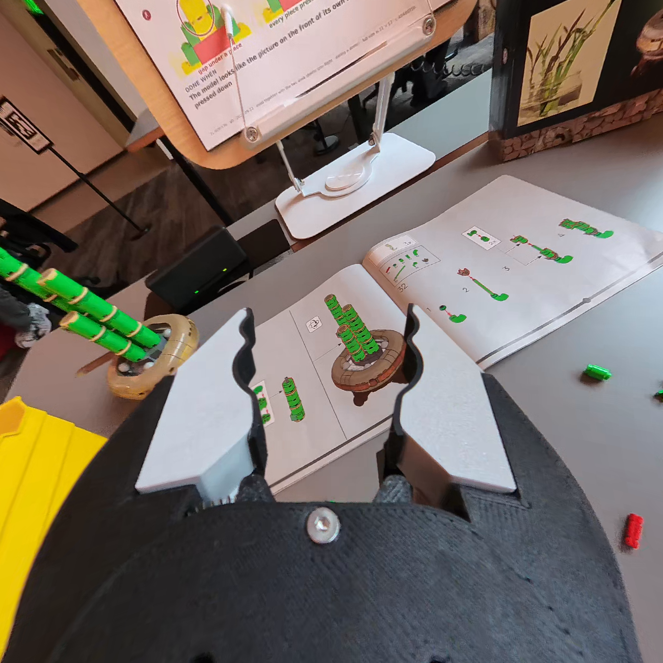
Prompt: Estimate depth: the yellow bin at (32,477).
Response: 220 mm from the camera.

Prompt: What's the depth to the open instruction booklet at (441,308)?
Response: 242 mm from the camera.

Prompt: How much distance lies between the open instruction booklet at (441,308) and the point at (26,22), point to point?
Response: Close to 6795 mm.

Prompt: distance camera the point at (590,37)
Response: Depth: 241 mm.

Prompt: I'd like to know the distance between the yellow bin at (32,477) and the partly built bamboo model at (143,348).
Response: Around 127 mm, point to point.

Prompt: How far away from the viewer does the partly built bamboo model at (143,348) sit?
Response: About 290 mm from the camera.

